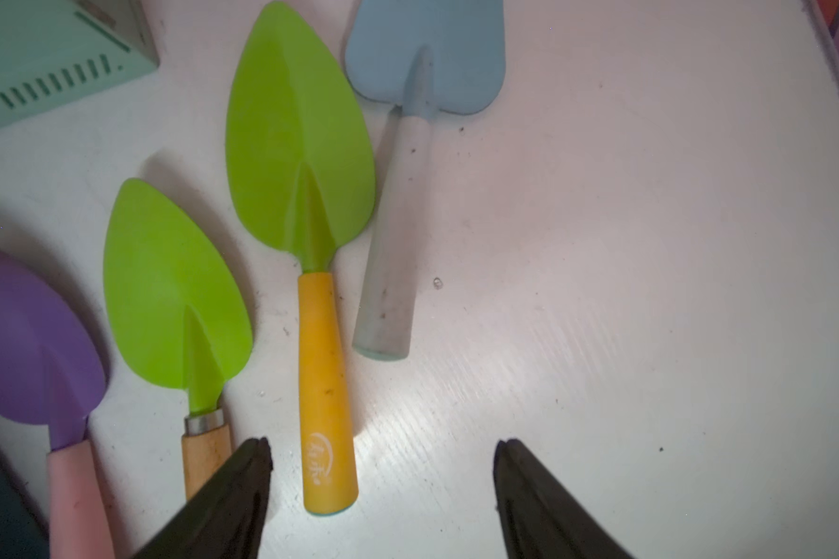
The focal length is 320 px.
The off-center distance of the yellow-handled green shovel at (326,386) from the gripper centerline is 3.1 cm left.
The separation between the fingertips and the pale blue shovel at (420,60) measures 16.6 cm.
In the plane at right angles to the fingers, the tool must move to align with the wooden-handled green shovel at (170,285) by 11.7 cm left and 0.9 cm up.
The purple shovel at (20,335) sits 22.1 cm from the gripper's fingertips.
Along the tool axis, the yellow-handled green shovel at (326,386) sits beyond the tool tip by 5.0 cm.
The wooden-handled green shovel at (170,285) lies ahead of the gripper tips, along the gripper axis, by 8.6 cm.
